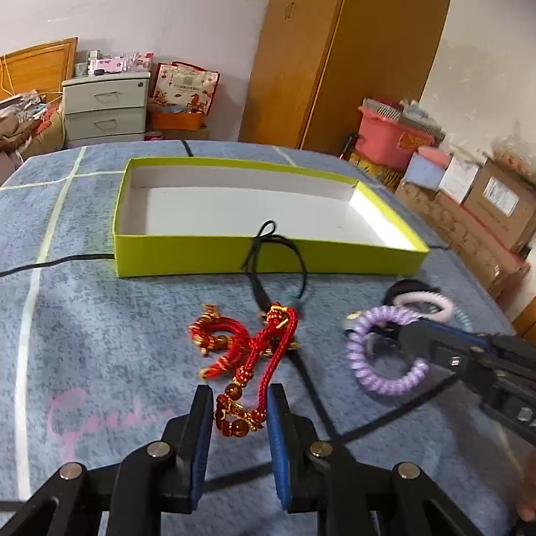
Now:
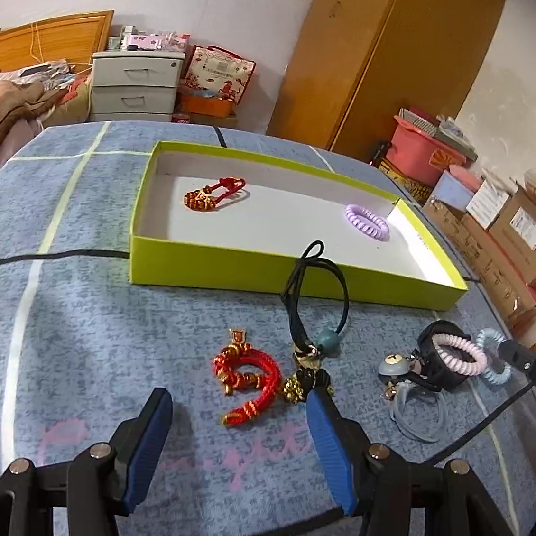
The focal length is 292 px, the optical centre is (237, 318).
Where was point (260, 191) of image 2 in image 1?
[227, 192]
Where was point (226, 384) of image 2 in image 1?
[202, 347]
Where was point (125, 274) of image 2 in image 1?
[112, 271]
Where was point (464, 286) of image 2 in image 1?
[425, 249]
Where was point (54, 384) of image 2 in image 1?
[59, 362]
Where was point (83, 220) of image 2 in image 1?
[72, 233]
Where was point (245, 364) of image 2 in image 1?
[218, 330]
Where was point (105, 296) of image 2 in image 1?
[96, 289]
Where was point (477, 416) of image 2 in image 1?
hidden
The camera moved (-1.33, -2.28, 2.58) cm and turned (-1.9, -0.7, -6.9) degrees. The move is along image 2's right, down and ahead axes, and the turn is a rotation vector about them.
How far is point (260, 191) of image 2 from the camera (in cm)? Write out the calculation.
Match in image 1: (227, 192)
Lens distortion: too large to triangulate
Depth by eye: about 25.8 cm
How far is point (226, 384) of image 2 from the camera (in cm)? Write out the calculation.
Match in image 1: (202, 347)
Lens distortion: small
Corrected for the turn = (202, 347) rotated by (1.9, 0.7, 6.9) degrees = (203, 333)
Parallax in y = 333 - 384 = -51 px
Pixels from centre = 333 - 318 = 15 px
Depth = (focal length * move down - pixels from centre * move ahead) / parallax = (292 * (-2.28) - 15 * 2.58) / (-51) = (-665.76 - 38.7) / (-51) = -704.46 / (-51) = 13.8 cm
